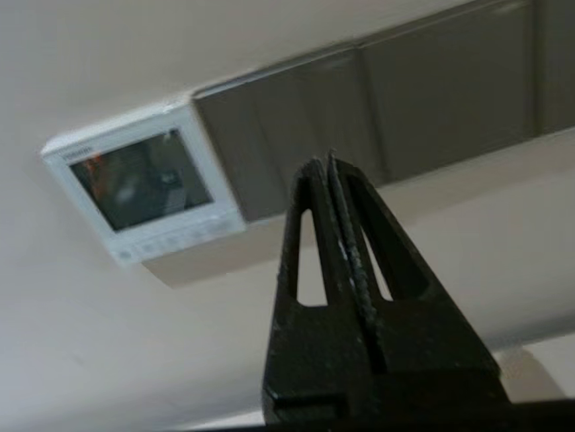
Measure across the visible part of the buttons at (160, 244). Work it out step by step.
Actual size ~ 7.8 cm
Edges: (118, 257), (237, 222)
Size in the image = sqrt((237 - 118)**2 + (257 - 222)**2) = 124 px
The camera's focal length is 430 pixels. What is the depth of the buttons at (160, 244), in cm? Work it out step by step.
Distance = focal length * actual size / size in the image = 430 * 7.8 / 124 = 27.0 cm
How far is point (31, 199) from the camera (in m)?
0.257
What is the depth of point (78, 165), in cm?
22.8
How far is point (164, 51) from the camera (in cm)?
21.2
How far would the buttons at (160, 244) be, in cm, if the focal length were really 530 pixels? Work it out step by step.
Distance = focal length * actual size / size in the image = 530 * 7.8 / 124 = 33.3 cm
